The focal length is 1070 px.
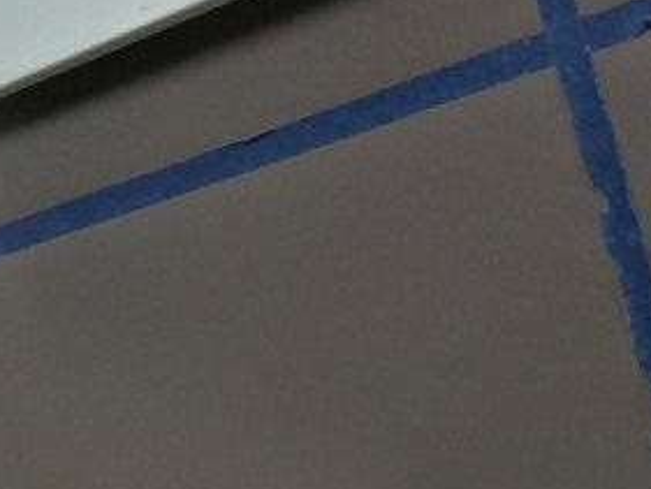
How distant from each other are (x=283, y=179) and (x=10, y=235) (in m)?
0.10

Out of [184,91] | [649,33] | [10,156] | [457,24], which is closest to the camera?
[649,33]

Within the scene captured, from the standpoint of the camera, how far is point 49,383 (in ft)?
1.12

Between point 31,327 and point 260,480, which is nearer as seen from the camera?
point 260,480

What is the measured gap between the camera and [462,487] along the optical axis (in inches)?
11.37

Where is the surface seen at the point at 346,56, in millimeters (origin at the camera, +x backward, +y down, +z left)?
(-310, -54, -6)

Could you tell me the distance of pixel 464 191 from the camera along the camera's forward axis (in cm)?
29.4

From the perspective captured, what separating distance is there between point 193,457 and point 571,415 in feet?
0.37

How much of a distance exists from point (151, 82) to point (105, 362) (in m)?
0.09

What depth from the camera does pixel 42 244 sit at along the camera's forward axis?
34.6cm

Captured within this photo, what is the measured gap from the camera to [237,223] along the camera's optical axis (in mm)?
320

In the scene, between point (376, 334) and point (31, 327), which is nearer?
point (376, 334)

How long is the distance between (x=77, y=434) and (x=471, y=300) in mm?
133

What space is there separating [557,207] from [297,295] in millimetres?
79

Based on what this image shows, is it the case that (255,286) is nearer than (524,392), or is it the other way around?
(524,392)

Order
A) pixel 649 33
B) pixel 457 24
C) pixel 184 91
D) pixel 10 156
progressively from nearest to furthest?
pixel 649 33, pixel 457 24, pixel 184 91, pixel 10 156

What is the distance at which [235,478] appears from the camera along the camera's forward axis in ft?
1.03

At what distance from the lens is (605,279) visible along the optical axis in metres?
0.28

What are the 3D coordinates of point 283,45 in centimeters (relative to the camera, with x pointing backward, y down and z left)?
(-31.8, -5.8, 1.2)

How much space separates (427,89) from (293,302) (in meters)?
0.07

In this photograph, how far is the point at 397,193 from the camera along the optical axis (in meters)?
0.30

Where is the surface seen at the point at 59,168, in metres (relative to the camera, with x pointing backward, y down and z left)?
(-0.345, -0.024, 0.083)

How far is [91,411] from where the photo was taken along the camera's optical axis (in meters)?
0.34
